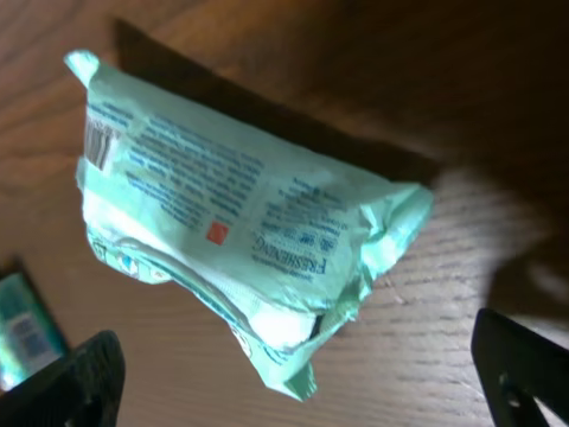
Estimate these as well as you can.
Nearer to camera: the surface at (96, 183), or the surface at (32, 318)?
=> the surface at (96, 183)
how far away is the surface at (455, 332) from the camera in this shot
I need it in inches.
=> about 4.4 in
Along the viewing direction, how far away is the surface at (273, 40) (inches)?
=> about 4.5 in
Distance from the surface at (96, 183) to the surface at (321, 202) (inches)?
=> about 2.9 in
